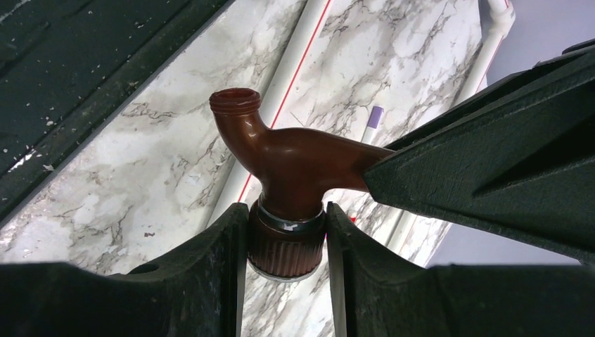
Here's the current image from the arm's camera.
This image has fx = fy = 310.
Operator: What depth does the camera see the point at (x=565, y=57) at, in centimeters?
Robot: 10.3 centimeters
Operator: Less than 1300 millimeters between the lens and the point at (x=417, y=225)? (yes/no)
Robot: yes
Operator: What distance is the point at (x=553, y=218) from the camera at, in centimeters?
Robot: 9.3 centimeters
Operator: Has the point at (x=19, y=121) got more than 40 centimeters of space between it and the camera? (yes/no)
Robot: no
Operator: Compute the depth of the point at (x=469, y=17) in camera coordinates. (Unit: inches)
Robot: 20.0 inches
